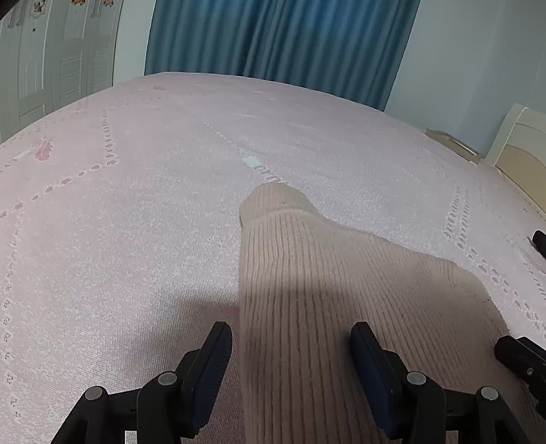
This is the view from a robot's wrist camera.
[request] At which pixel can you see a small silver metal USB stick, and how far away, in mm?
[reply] can't see any small silver metal USB stick
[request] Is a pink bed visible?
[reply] yes
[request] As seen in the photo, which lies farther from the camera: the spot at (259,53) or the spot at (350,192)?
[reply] spot at (259,53)
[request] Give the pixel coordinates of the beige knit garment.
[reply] (336,305)
